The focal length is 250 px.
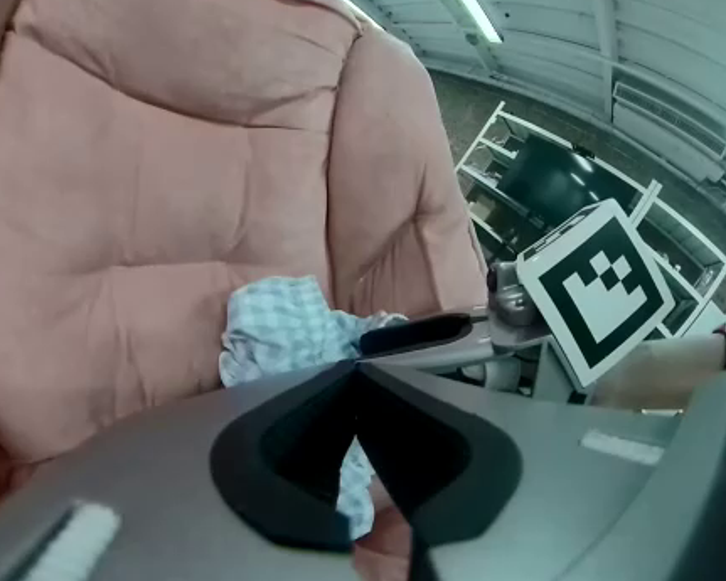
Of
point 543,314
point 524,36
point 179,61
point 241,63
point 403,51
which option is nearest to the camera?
point 543,314

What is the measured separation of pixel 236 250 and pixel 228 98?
0.503 feet

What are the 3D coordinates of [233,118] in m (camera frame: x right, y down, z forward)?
(-0.135, -0.172, 0.203)

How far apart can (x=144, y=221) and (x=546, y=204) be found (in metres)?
3.21

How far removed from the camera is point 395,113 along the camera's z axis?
0.939 feet

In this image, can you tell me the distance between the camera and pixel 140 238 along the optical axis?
16.6 cm

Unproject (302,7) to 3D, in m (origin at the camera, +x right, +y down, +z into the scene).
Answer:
(-0.065, -0.299, 0.164)

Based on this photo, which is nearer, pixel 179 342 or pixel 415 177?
pixel 179 342

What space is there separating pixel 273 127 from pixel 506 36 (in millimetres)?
4253

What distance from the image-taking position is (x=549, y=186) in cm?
227.9

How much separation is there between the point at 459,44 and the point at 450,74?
66.1cm

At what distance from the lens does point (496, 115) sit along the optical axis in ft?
8.57

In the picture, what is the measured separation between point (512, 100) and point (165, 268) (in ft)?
15.56

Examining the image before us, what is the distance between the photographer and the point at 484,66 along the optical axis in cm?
295.5

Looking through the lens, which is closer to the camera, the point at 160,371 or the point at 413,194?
the point at 160,371

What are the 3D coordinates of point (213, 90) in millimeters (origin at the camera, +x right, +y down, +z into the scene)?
(-140, -179, 165)

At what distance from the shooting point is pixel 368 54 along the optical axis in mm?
267

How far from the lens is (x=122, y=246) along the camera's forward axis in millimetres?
155

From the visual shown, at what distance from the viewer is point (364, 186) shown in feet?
0.98

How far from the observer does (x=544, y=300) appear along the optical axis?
100 millimetres

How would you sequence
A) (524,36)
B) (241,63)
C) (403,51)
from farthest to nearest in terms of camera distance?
1. (524,36)
2. (403,51)
3. (241,63)

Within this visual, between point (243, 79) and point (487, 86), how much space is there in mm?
4903

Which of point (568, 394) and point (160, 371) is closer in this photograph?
point (568, 394)
